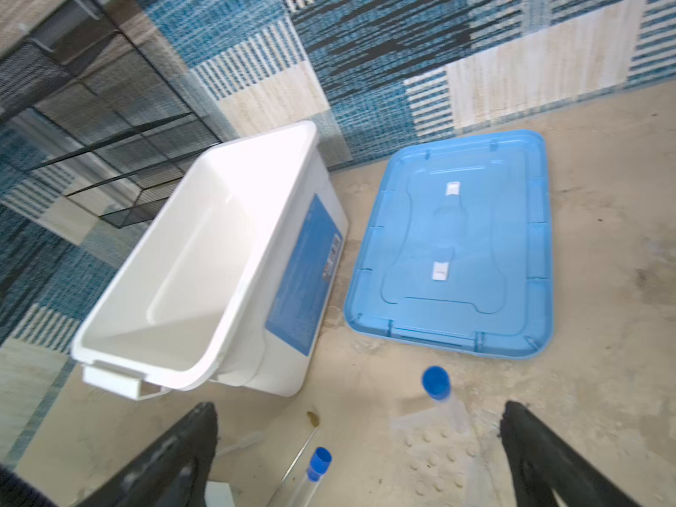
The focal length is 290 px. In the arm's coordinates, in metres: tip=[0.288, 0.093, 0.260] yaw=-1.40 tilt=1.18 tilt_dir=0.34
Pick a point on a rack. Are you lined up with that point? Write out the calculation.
Rack: at (439, 453)
Spot straight below the gripper: (458, 478)
Gap right in the picture ≈ -0.015 m
Gap up in the picture ≈ 0.019 m
Picture right, in the arm's axes = (cos(yaw), sin(yaw)) = (cos(-1.40), sin(-1.40)) = (0.170, -0.985)
Picture up, in the arm's axes = (-sin(yaw), cos(yaw)) = (0.985, 0.170)
Move = gap right · picture right + gap up · picture up = -0.015 · (0.170, -0.985) + 0.019 · (0.985, 0.170) = (0.016, 0.018) m
Target = tip + move = (0.288, 0.093) + (0.016, 0.018) = (0.304, 0.111) m
Length of the move = √(0.016² + 0.018²) = 0.024 m
Lined up (within 0.02 m)? 0.024 ≥ 0.02, so no
